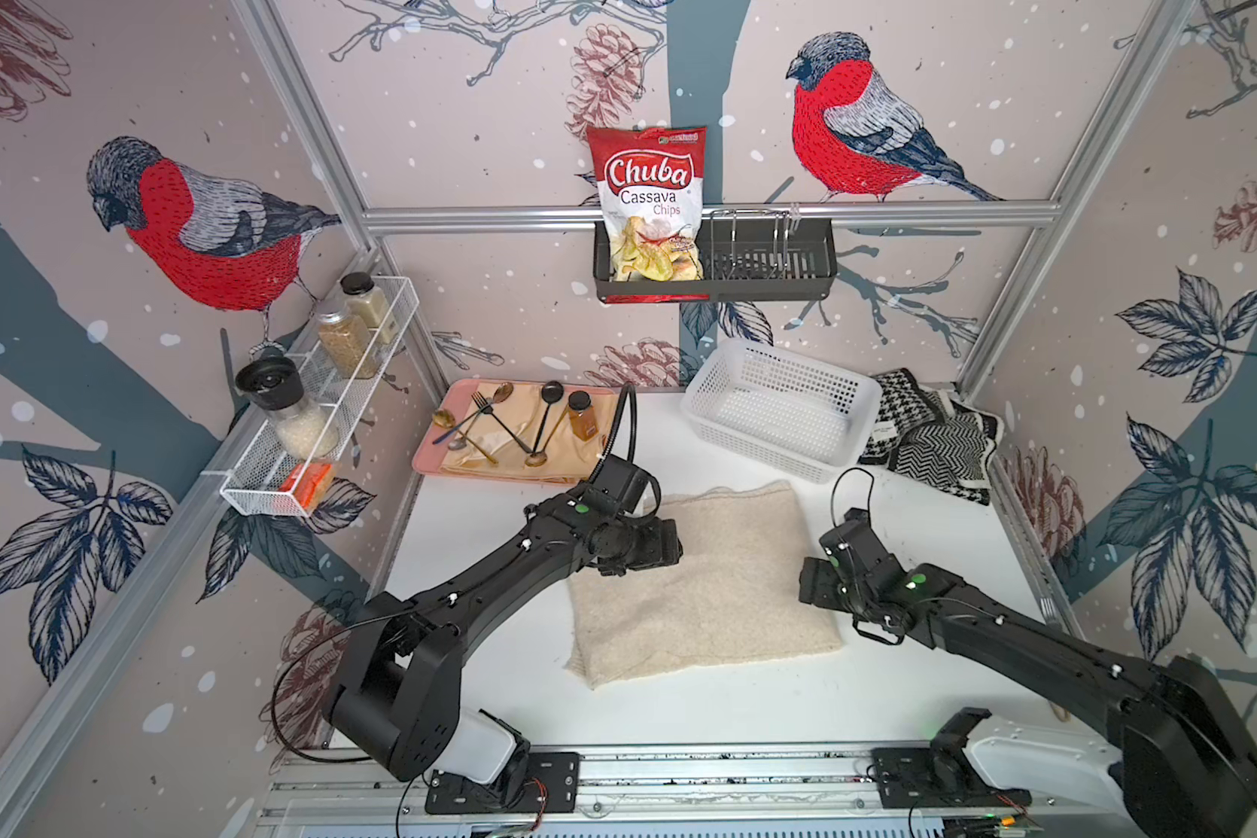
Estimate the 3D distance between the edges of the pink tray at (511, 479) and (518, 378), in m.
0.247
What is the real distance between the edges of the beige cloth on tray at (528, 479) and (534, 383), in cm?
23.9
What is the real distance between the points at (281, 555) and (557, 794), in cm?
51.2
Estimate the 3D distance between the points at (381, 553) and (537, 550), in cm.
63.8
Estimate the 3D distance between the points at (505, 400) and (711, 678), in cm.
73.0
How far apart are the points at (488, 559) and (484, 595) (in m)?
0.054
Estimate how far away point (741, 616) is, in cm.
87.8
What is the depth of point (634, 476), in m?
0.699
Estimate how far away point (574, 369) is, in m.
1.238
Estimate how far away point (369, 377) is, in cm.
81.9
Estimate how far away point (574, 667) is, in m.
0.840
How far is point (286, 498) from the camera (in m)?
0.636
